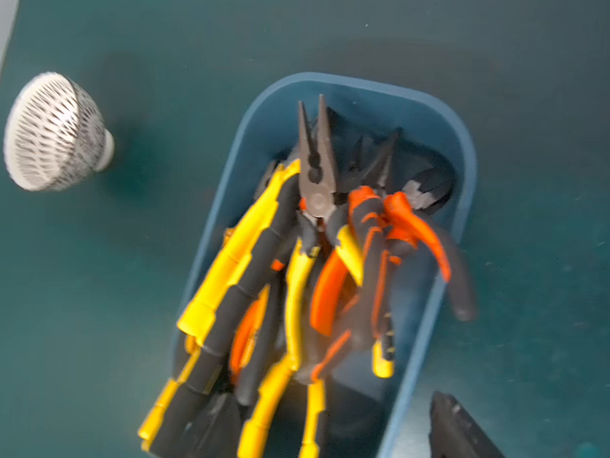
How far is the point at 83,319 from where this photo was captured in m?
0.39

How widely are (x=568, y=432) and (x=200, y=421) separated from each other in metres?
0.24

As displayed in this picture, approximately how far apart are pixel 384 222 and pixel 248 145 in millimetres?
118

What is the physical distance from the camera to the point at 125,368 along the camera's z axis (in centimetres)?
35.3

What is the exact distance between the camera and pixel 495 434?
21.8 centimetres

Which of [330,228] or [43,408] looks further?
[43,408]

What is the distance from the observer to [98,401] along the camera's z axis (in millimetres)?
361

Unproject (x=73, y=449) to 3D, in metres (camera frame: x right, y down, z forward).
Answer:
(-0.242, 0.216, 0.367)

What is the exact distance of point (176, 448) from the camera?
0.08 metres

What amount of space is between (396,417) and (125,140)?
38.9cm

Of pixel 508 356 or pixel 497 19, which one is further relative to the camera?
pixel 497 19

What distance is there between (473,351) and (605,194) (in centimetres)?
13.2

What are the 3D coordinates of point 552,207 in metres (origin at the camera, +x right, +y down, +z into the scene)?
(0.173, -0.014, 0.221)

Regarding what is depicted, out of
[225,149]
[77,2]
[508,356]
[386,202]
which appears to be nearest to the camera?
[386,202]

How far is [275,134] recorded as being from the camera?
0.26 metres

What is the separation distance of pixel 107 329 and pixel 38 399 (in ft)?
0.41

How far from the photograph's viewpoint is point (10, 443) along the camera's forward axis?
0.41 metres

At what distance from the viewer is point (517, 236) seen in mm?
227

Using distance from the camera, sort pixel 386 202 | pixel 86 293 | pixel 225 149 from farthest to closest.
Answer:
pixel 86 293
pixel 225 149
pixel 386 202

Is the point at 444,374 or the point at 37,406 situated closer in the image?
the point at 444,374

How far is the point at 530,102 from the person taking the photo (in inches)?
9.25

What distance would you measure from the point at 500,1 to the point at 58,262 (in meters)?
0.52

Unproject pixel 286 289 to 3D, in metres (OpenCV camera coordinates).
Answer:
(-0.011, 0.038, 0.227)
